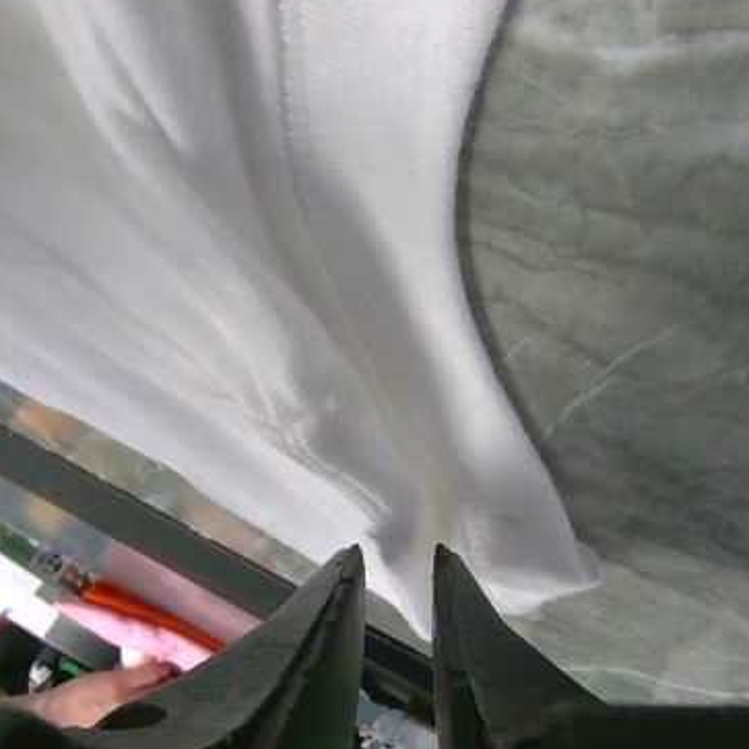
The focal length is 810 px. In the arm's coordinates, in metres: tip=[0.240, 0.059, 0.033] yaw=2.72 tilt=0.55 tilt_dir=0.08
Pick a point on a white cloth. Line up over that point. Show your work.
White cloth: pixel (190, 306)
Spot straight below the gripper: (422, 524)
Error right in the image ≈ -0.048 m
Error up in the image ≈ 0.030 m
Image right, in the arm's axes = (cos(yaw), sin(yaw)) = (cos(2.72), sin(2.72)) = (-0.912, 0.409)
Image up, in the arm's axes = (-sin(yaw), cos(yaw)) = (-0.409, -0.912)
Move = error right · image right + error up · image up = -0.048 · (-0.912, 0.409) + 0.030 · (-0.409, -0.912) = (0.032, -0.047) m
Goal = tip + move = (0.240, 0.059) + (0.032, -0.047) = (0.272, 0.012) m
Distance to move = √(0.032² + (-0.047)²) = 0.057 m
Lined up already (within 0.02 m)? 0.057 ≥ 0.02, so no
